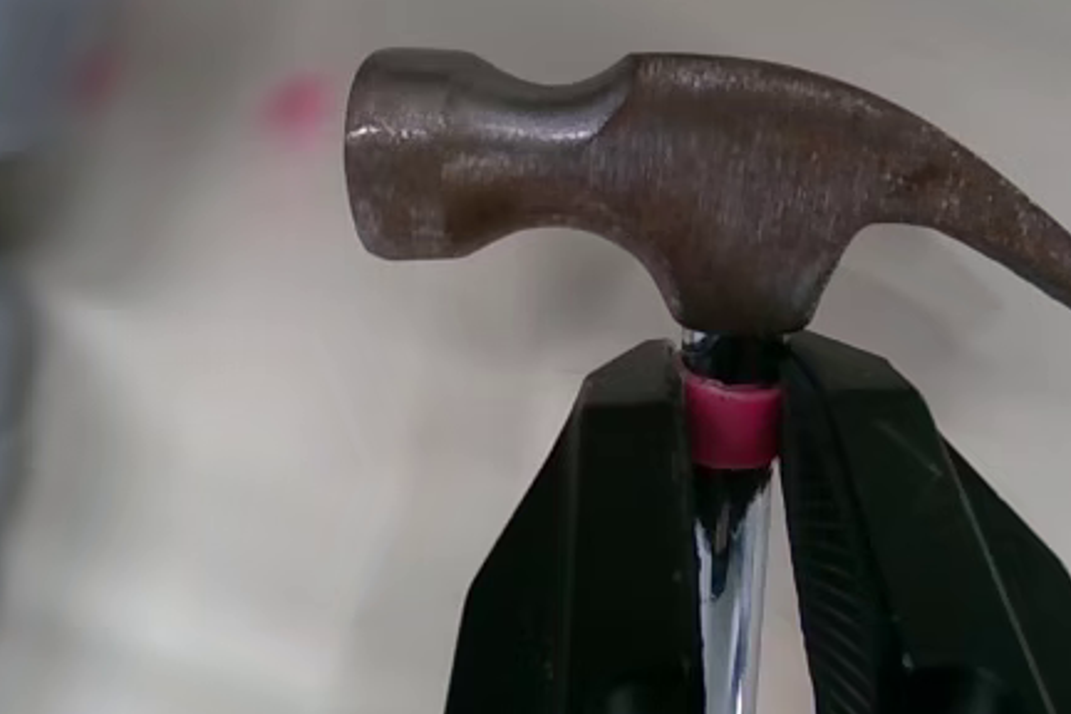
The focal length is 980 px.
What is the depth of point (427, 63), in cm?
8.8
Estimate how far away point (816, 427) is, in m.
0.08
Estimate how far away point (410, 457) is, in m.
0.13
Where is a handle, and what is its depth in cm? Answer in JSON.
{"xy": [735, 172], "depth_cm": 8.5}
